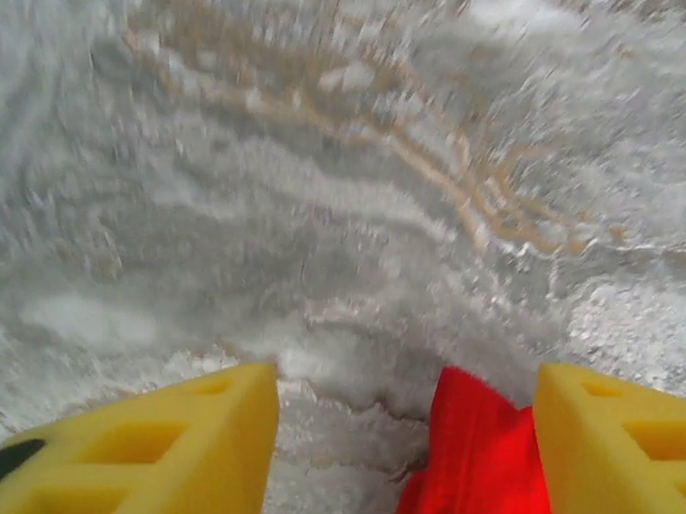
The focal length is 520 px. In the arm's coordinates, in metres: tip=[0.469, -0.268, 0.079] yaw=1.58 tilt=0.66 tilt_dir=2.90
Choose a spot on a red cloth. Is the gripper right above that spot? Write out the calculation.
Red cloth: pixel (484, 471)
Going straight down, the gripper lands at: (367, 357)
Offset right in the image: about 0.026 m
Offset up in the image: about -0.023 m
Image right, in the arm's axes = (cos(yaw), sin(yaw)) = (cos(1.58), sin(1.58)) = (-0.009, 1.000)
Image up, in the arm's axes = (-sin(yaw), cos(yaw)) = (-1.000, -0.009)
Move = offset right * image right + offset up * image up = 0.026 * (-0.009, 1.000) + (-0.023) * (-1.000, -0.009) = (0.023, 0.026) m
New position = tip + move = (0.469, -0.268) + (0.023, 0.026) = (0.492, -0.242) m
Length of the move = sqrt(0.023^2 + 0.026^2) = 0.035 m
Lined up (within 0.02 m)? 0.035 >= 0.02, so no
